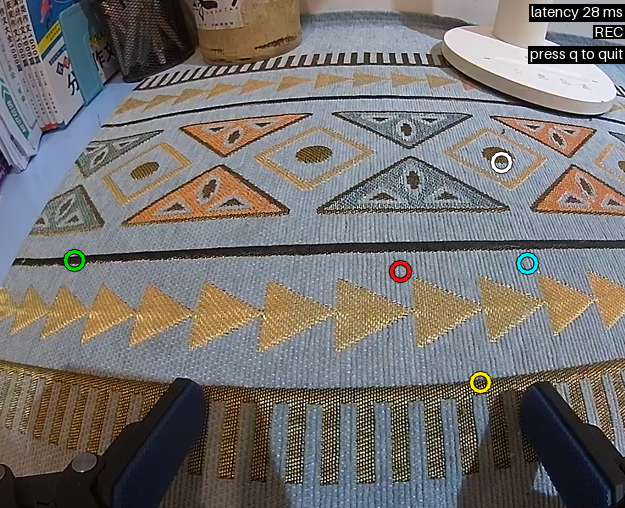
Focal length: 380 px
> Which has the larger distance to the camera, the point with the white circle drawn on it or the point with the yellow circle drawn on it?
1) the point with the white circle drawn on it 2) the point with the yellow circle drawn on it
1
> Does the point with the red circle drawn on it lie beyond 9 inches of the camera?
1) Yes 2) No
2
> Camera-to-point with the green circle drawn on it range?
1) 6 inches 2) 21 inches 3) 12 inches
1
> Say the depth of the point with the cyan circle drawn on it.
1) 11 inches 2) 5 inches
2
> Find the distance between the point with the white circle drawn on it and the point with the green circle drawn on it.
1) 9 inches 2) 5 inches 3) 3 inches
1
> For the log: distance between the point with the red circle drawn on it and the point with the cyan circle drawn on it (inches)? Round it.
2 inches
